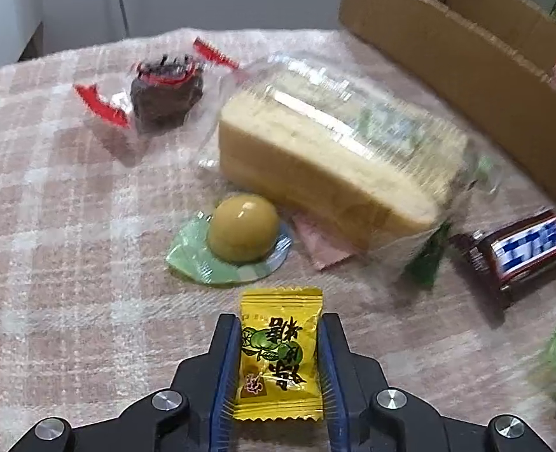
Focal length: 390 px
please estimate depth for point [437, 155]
6.1 inches.

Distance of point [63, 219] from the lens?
Estimated at 6.1 inches.

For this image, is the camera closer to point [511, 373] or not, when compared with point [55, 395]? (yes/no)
No

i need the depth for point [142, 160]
It's roughly 7.1 inches from the lens.

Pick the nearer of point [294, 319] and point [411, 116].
I'd say point [294, 319].

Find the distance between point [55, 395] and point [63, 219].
Around 3.0 inches.

